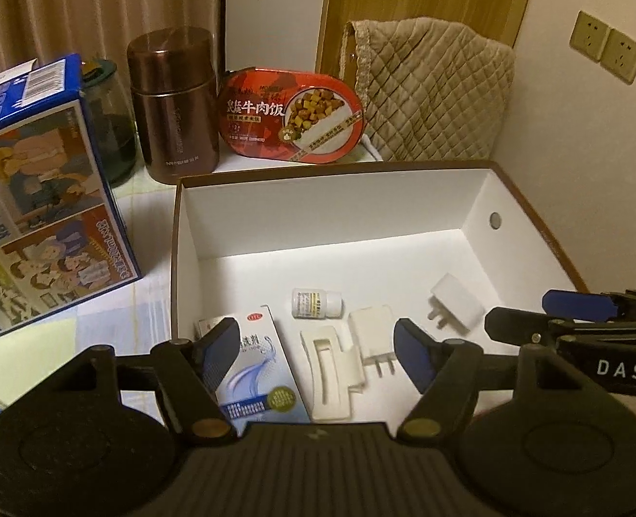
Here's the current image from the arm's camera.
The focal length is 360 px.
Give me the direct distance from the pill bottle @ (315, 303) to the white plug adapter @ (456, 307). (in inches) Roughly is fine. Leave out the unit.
5

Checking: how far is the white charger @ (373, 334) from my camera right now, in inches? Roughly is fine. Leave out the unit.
13

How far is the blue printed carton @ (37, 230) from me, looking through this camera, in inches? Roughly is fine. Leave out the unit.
9

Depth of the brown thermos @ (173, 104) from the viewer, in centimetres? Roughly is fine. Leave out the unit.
38

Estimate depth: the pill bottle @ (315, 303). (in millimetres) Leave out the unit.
340

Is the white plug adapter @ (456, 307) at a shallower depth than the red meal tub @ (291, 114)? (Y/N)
Y

